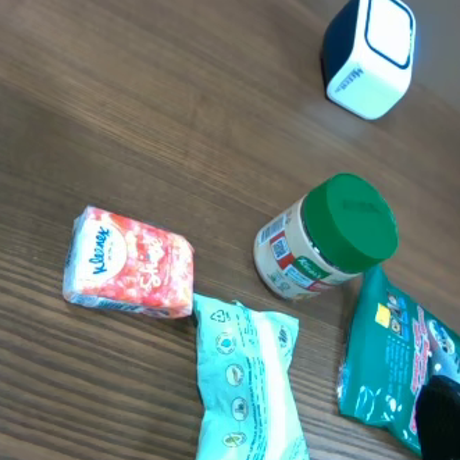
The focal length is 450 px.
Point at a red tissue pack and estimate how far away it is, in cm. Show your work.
Position in the image: (129, 263)
Endpoints: (69, 252), (193, 277)
Apparent size = sqrt((193 - 69)^2 + (277 - 252)^2) = 126 px
Actual size: about 7.4 cm
Depth = focal length * actual size / apparent size = 450 * 7.4 / 126 = 26.4 cm
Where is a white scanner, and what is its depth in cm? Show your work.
Position in the image: (371, 52)
Endpoints: (321, 52), (413, 57)
Apparent size = sqrt((413 - 321)^2 + (57 - 52)^2) = 92 px
Actual size: about 10.2 cm
Depth = focal length * actual size / apparent size = 450 * 10.2 / 92 = 49.9 cm
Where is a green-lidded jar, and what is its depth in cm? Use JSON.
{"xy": [327, 239], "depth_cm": 28.7}
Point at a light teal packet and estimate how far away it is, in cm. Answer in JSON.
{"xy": [246, 396], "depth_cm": 24.9}
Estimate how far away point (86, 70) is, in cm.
35.4
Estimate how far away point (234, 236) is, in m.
0.352
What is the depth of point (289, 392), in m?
0.256
